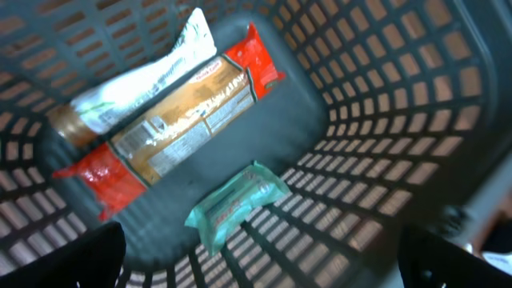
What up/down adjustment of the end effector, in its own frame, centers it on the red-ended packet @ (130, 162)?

down by 7.5 cm

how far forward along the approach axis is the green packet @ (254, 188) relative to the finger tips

19.4 cm

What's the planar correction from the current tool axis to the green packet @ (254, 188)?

left by 0.2 cm, down by 11.8 cm

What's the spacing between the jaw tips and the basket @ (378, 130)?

26.4 cm

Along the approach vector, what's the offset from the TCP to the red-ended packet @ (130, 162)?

18.3 cm

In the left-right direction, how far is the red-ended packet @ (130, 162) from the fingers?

left by 14.2 cm

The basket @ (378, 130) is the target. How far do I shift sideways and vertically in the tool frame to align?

right by 14.5 cm, down by 4.9 cm

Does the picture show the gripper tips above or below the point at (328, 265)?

above

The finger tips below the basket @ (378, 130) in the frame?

yes

